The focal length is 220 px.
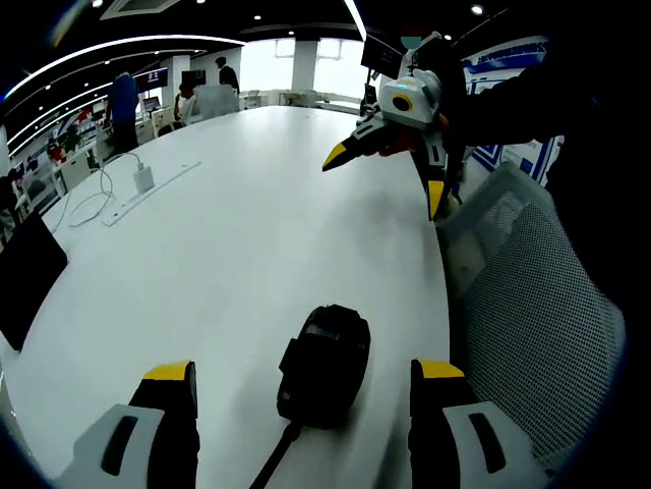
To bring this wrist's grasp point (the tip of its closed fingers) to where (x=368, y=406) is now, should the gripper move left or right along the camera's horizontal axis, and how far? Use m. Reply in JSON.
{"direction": "right", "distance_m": 0.045}

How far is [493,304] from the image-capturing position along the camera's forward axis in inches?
7.62

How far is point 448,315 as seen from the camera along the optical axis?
231mm

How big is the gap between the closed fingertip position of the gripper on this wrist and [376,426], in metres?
0.105

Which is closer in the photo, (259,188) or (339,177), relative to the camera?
(259,188)

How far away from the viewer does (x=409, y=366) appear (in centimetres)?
18.4

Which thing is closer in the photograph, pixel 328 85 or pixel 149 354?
pixel 149 354

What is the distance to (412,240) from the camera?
1.071 ft

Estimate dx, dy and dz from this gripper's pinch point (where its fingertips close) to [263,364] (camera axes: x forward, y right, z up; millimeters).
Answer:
(59, -48, -37)

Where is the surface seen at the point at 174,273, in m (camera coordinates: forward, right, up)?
(0.231, -0.173, -0.020)

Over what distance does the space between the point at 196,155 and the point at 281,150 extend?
0.848ft

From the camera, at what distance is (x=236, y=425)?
5.14 inches

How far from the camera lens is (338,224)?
0.332 metres

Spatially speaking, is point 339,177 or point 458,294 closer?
point 458,294

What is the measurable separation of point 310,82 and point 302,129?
4.855 metres

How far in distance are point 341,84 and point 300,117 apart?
14.211ft

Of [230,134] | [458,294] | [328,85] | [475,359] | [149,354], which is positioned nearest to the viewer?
[149,354]

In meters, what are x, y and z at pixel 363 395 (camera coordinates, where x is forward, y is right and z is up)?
(0.162, 0.045, -0.123)

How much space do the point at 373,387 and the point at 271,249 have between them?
8.00 inches

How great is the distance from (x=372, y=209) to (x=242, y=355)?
0.319 m

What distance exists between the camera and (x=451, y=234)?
0.338m

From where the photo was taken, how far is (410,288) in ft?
0.839

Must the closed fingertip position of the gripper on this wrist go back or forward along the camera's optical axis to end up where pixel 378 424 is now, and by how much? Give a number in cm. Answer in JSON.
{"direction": "forward", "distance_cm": 2.7}

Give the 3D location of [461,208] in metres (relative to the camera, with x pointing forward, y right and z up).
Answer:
(0.320, 0.269, 0.090)

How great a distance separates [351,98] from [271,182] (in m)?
5.113

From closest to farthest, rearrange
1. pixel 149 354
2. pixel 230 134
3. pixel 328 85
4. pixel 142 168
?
pixel 149 354, pixel 142 168, pixel 230 134, pixel 328 85

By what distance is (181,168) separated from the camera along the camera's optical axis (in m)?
0.454
